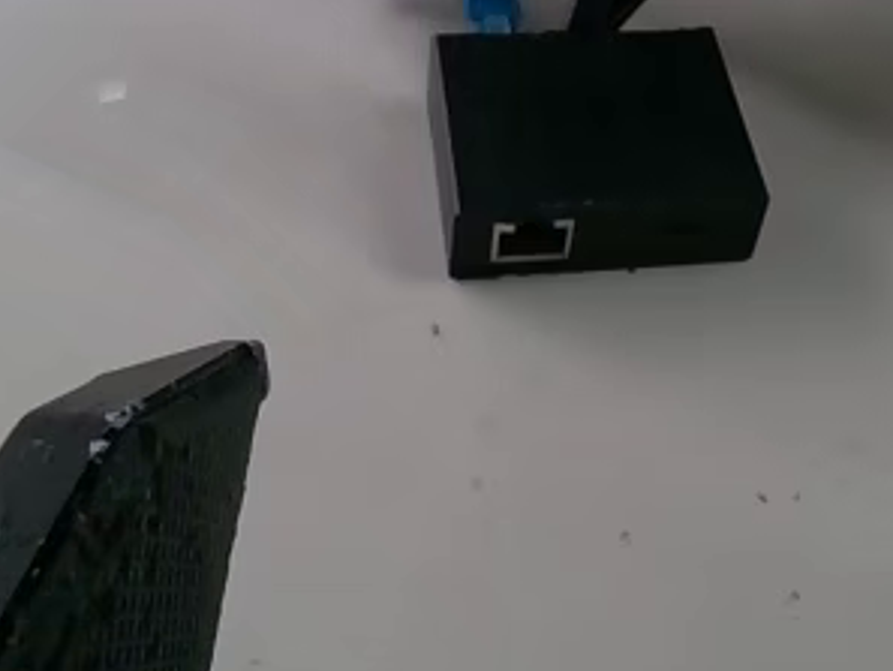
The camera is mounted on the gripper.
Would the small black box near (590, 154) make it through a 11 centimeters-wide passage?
yes

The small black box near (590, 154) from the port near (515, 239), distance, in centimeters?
About 2.0 centimeters, straight-line.

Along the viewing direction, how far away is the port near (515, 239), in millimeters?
Approximately 197 millimeters.

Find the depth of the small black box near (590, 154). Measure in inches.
7.9 inches or so.

